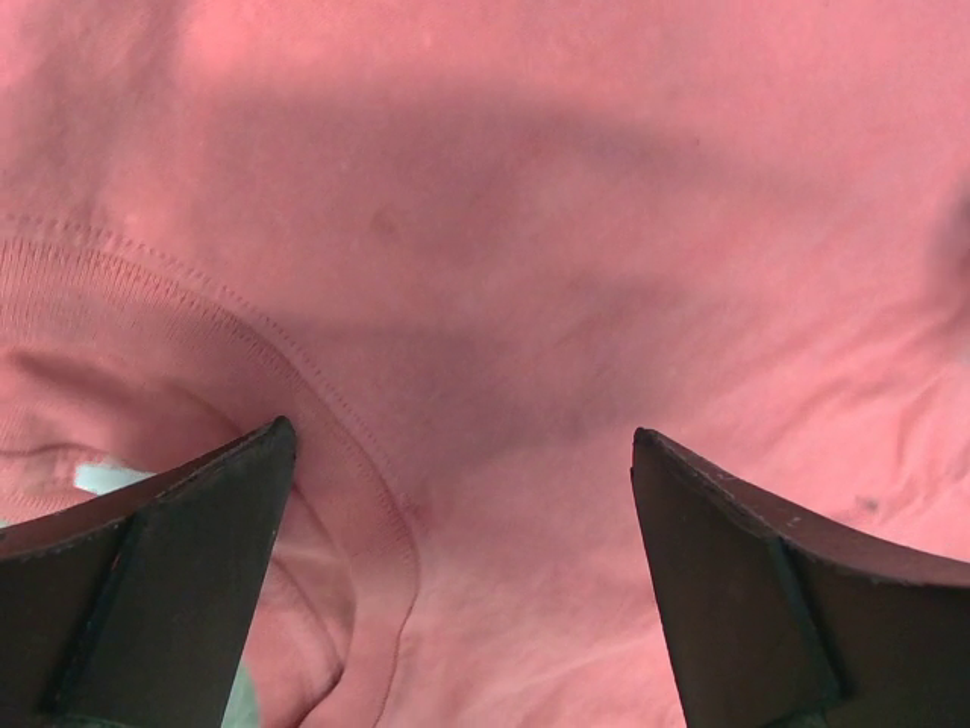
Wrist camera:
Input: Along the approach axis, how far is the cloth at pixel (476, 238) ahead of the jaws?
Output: about 4 cm
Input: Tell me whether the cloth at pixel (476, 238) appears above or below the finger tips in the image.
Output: above
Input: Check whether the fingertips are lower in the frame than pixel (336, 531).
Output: no
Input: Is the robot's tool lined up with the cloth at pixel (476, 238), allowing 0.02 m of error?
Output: no
